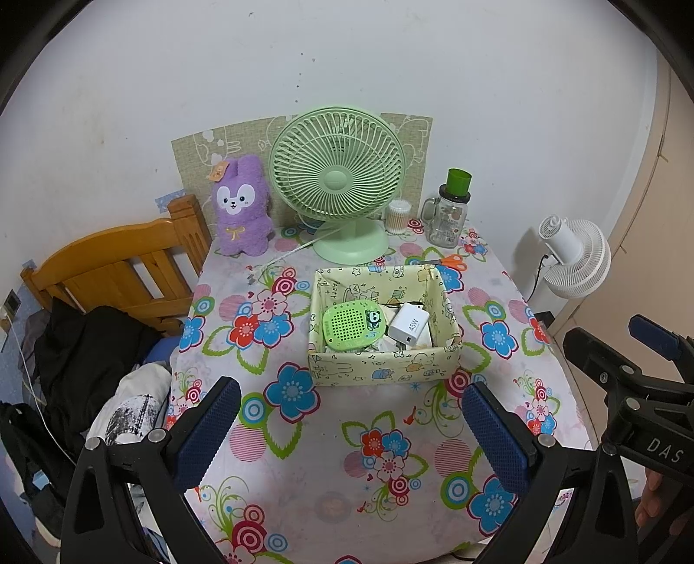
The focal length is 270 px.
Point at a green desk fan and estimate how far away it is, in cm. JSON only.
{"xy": [336, 161], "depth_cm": 35.3}
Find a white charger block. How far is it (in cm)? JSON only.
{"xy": [406, 328], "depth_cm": 39.3}
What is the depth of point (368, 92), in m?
0.44
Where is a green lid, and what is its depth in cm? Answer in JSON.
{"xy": [459, 179], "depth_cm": 48.2}
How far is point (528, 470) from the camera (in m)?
0.05
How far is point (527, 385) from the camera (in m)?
0.38
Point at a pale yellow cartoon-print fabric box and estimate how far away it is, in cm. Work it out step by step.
Position in the image: (394, 284)
Edges: (383, 267), (385, 383)
Size in pixels = √((385 − 383)² + (383 − 267)²) = 116 px
Actual size ≈ 17.8 cm
Distance from the camera = focal length × actual size / size in pixels = 270 × 17.8 / 116 = 41.4 cm
